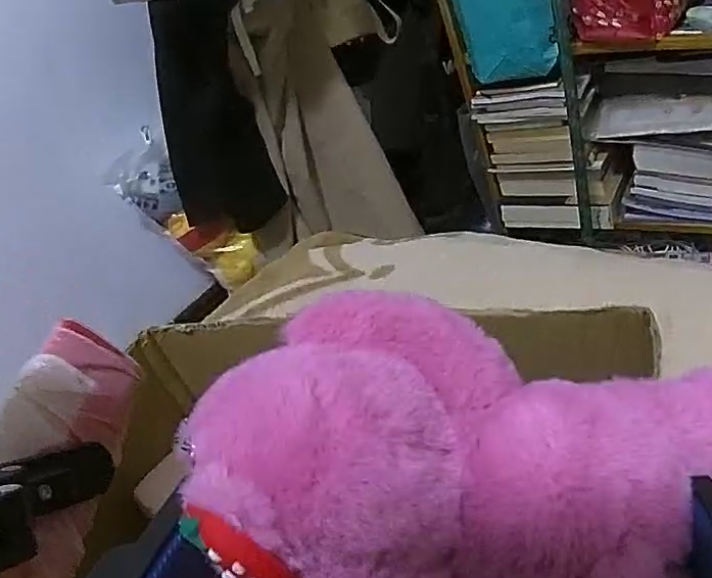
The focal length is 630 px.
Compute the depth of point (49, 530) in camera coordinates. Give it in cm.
Approx. 18.3 centimetres

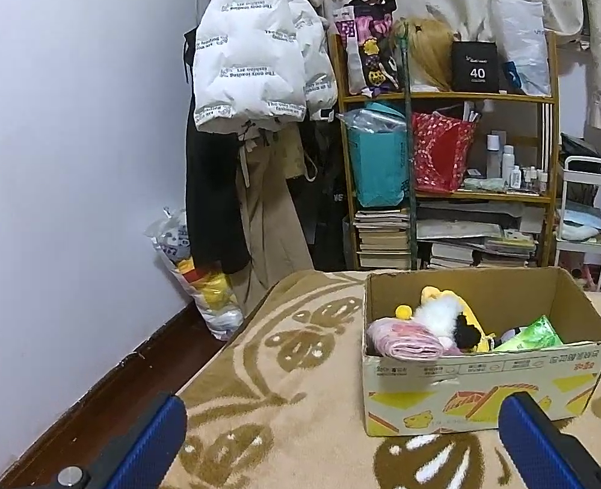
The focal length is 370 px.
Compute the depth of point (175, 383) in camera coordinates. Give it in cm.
Approx. 117.0 centimetres

